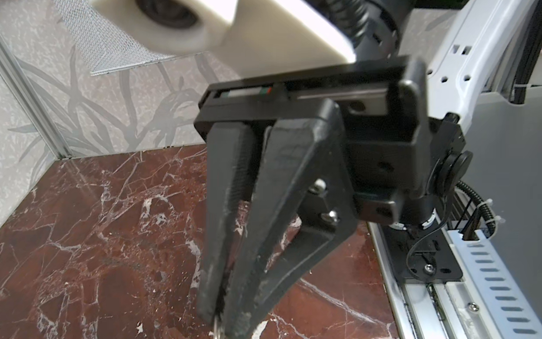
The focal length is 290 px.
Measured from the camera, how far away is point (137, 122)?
2.354 feet

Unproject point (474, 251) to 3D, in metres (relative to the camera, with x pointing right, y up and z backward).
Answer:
(0.246, -0.098, -0.411)

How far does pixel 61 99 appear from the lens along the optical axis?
0.672m

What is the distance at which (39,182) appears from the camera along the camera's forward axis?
0.622 m

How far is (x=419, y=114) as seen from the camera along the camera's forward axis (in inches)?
4.62

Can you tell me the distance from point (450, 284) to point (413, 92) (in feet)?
1.129

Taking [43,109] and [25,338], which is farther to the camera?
[43,109]

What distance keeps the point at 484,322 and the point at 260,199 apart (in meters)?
0.352

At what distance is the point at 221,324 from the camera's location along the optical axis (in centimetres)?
10.7

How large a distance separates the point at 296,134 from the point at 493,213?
444 millimetres

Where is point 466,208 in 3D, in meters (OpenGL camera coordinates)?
(0.262, -0.053, -0.459)

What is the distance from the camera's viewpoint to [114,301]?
0.379 m

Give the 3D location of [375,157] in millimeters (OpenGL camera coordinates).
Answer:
(42, 4, -134)

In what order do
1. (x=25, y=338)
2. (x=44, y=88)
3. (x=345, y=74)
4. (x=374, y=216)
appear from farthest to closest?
(x=44, y=88) → (x=25, y=338) → (x=374, y=216) → (x=345, y=74)

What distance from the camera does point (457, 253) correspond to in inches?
16.11

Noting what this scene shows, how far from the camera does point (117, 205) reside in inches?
21.03

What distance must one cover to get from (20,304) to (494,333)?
2.034 ft

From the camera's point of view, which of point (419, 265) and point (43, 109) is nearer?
point (419, 265)

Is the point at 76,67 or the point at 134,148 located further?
the point at 134,148

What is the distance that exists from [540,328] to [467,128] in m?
0.201

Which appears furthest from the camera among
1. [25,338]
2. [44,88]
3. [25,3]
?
[44,88]

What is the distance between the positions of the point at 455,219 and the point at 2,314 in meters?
0.677

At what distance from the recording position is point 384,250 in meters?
0.419
